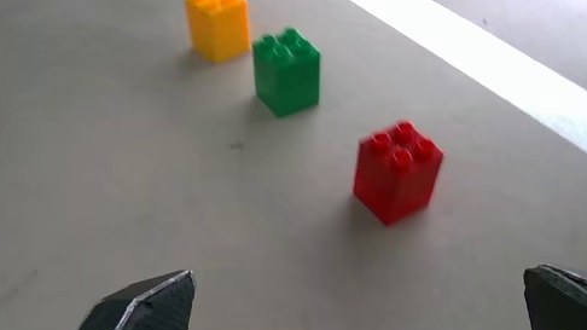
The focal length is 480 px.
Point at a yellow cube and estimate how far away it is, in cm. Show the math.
Pixel: (219, 10)
Edge pixels: (188, 26), (248, 16)
Span in pixels = √((248 - 188)² + (26 - 16)²) = 61 px
Actual span ≈ 4.2 cm
Distance from the camera = focal length · actual span / span in pixels = 480 · 4.2 / 61 = 33.0 cm
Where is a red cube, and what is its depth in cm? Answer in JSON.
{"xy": [397, 161], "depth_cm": 21.9}
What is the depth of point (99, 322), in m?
0.071
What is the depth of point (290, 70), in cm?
27.2
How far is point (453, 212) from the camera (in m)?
0.250
